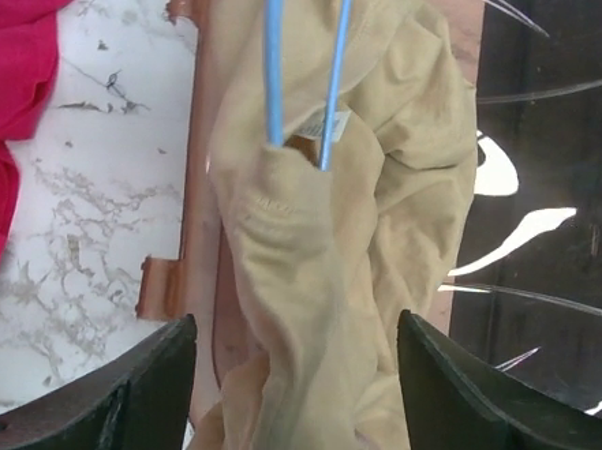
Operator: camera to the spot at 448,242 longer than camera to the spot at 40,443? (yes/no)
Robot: yes
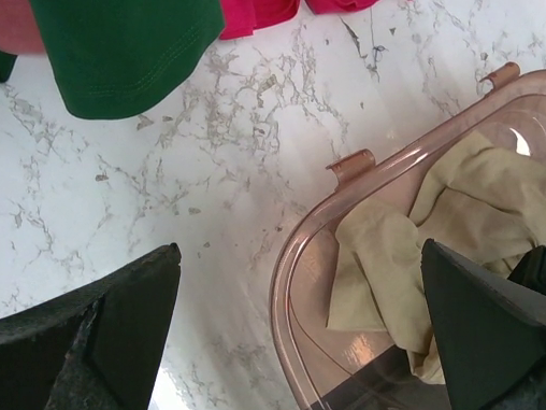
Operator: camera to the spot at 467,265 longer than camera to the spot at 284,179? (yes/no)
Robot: no
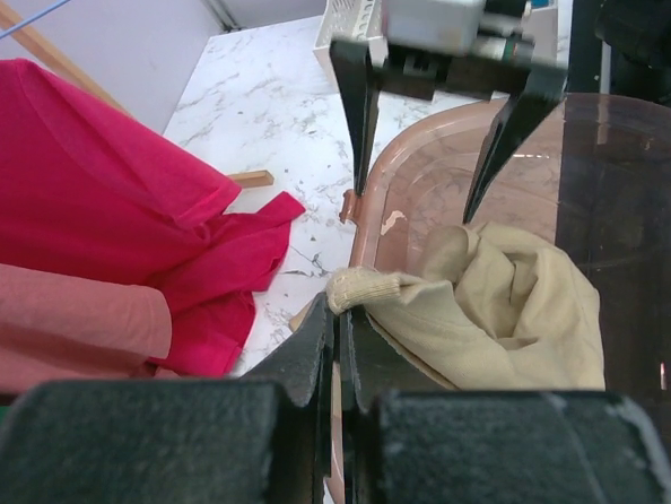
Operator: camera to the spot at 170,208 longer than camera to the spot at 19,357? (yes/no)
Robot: yes
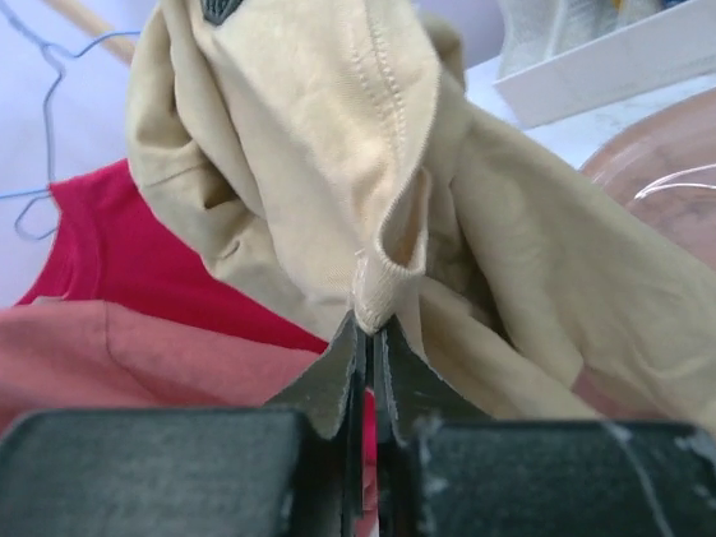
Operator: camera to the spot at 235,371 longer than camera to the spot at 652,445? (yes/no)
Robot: yes
